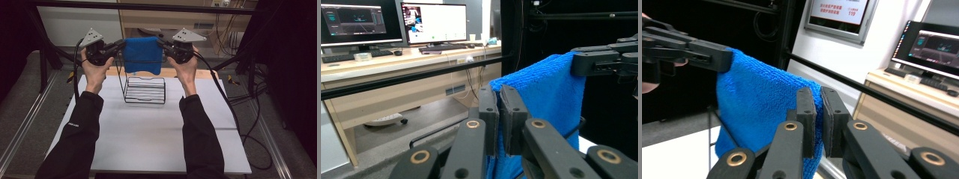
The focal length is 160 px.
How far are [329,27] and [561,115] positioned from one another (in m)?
1.627

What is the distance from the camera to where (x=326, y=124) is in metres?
1.005

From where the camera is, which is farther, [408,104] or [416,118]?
[416,118]

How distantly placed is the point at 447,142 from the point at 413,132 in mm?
384

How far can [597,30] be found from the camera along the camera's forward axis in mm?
1024

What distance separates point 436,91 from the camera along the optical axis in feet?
4.750

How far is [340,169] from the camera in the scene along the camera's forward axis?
113.4cm

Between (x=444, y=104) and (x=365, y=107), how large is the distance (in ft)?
3.290

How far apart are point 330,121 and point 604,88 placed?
1.801 m

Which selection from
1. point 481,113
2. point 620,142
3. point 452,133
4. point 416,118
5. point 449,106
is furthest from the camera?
point 449,106

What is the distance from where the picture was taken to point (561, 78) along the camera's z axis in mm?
167

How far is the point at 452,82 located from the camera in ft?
4.975

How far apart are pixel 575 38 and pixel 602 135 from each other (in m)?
0.735

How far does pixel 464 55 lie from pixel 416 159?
1.438 m

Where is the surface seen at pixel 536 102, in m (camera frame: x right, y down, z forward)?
(0.053, 0.012, 0.150)

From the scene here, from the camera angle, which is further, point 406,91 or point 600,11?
point 406,91

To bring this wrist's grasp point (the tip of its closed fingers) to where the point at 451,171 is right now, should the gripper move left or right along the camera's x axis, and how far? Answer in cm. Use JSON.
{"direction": "left", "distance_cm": 1.8}

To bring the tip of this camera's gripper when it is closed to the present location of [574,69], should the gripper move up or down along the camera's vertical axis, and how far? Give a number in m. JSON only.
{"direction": "up", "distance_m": 0.029}

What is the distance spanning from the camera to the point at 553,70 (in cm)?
15.7

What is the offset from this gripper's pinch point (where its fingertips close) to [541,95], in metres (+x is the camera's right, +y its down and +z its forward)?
(0.049, -0.002, 0.039)

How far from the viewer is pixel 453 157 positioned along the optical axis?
0.170 feet

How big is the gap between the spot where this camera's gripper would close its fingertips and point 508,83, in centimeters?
1.8

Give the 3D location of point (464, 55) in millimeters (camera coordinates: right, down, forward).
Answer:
(-133, -306, 1454)

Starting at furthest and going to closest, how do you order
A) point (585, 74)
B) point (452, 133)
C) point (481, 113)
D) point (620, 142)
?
point (452, 133), point (620, 142), point (585, 74), point (481, 113)

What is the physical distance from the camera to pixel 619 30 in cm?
93.6

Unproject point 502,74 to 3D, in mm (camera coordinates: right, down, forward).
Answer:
(204, -140, 1471)

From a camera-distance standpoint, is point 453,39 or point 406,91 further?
point 453,39
